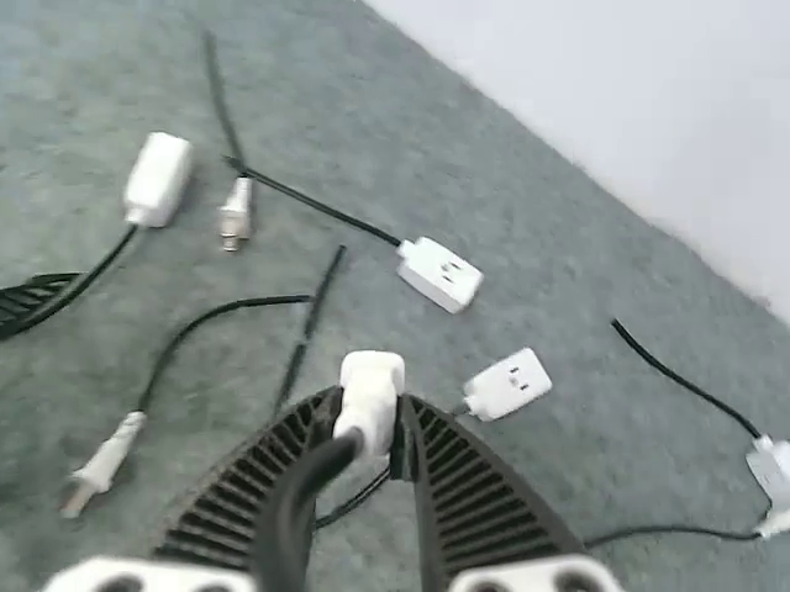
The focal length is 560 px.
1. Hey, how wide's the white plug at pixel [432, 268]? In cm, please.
Somewhere near 3.3 centimeters.
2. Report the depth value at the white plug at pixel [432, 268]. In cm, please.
Looks like 36.1 centimeters.
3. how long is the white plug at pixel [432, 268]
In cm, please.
That's around 5.8 centimeters.
